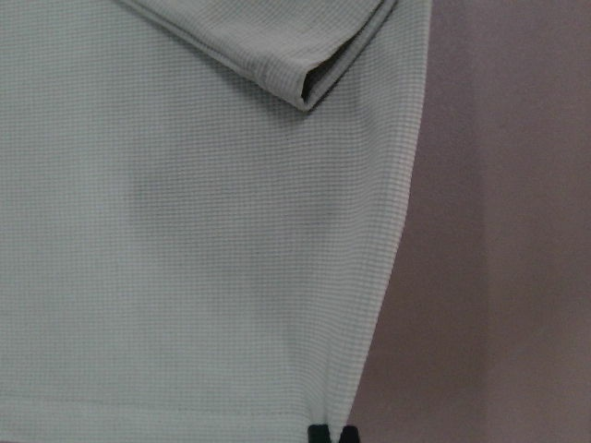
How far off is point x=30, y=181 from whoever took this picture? Close to 0.200 meters.
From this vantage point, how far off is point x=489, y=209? Approximately 0.179 meters.
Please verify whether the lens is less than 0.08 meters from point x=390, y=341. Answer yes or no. no
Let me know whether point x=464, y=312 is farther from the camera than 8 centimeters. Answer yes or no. yes
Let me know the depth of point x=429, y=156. 0.181 meters from the camera.
